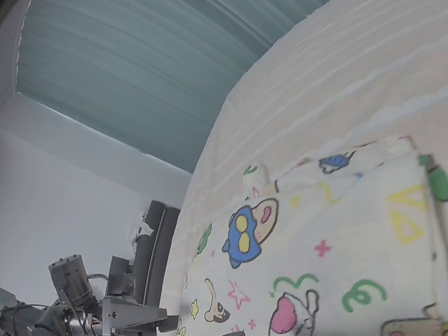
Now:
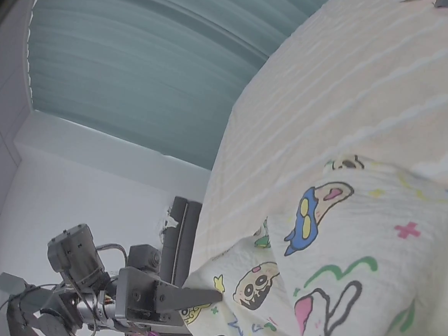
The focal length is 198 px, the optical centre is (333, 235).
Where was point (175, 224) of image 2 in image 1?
[150, 231]
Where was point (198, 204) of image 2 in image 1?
[177, 210]
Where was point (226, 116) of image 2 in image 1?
[216, 112]
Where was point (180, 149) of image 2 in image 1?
[162, 147]
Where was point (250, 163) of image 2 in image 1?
[273, 122]
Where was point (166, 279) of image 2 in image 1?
[140, 295]
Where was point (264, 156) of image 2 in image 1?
[309, 102]
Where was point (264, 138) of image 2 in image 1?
[301, 86]
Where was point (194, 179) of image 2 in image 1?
[173, 182]
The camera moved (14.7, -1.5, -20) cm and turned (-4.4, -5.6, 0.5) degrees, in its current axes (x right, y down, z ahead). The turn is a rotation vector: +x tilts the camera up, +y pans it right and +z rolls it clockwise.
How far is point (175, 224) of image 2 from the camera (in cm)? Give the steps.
Match in image 1: (150, 231)
Lens distortion: too large to triangulate
Estimated depth ≈ 184.8 cm
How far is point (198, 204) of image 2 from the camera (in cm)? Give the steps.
Match in image 1: (177, 210)
Lens distortion: too large to triangulate
Estimated depth ≈ 209.3 cm
